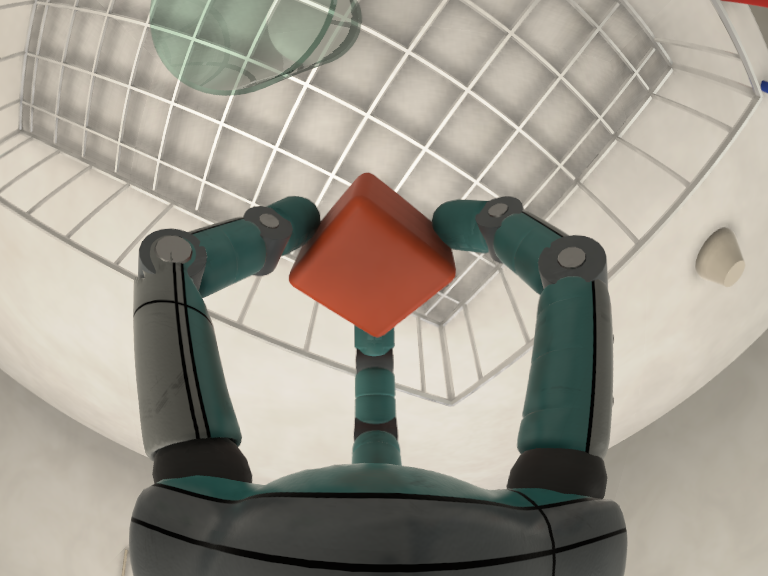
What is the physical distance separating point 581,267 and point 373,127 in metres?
0.284

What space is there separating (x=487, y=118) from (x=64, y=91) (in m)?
0.518

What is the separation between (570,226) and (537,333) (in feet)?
1.211

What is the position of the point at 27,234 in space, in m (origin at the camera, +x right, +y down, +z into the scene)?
(-0.666, -0.100, 0.362)

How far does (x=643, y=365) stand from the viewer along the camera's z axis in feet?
1.884

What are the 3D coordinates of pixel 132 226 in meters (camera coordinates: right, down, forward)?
(-0.350, -0.086, 0.369)

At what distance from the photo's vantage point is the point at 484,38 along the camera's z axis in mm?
238

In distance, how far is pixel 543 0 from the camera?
204 millimetres

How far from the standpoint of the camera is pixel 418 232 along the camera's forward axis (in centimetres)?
10.6

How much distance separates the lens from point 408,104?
0.938ft

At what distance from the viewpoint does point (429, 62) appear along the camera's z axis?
0.794 ft

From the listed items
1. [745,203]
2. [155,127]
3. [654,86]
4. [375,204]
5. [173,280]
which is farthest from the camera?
[745,203]

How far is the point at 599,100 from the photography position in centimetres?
26.3

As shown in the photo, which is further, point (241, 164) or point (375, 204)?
point (241, 164)

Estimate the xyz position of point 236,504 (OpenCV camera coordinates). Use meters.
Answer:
(-0.018, 0.027, 0.033)

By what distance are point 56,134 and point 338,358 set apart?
1.804 ft

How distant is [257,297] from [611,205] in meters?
0.490

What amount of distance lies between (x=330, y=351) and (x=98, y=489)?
5.649ft

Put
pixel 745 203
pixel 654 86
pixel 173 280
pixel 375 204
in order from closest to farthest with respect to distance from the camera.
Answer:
1. pixel 173 280
2. pixel 375 204
3. pixel 654 86
4. pixel 745 203

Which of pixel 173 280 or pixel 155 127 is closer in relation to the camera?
pixel 173 280

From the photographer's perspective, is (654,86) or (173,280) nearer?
(173,280)

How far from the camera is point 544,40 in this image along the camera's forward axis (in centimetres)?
23.2

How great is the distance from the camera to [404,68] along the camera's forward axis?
0.262 meters
